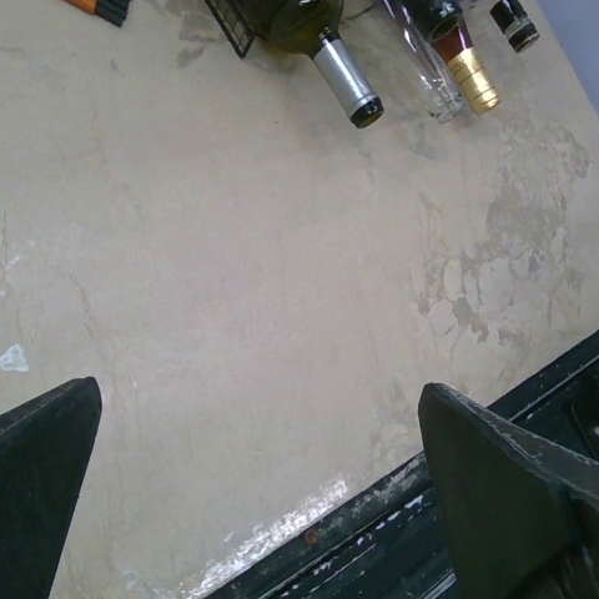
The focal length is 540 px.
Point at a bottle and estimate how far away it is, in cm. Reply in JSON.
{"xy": [452, 46], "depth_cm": 54.4}
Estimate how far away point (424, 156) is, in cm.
54.0
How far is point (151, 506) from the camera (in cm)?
33.2
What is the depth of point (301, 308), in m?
0.423
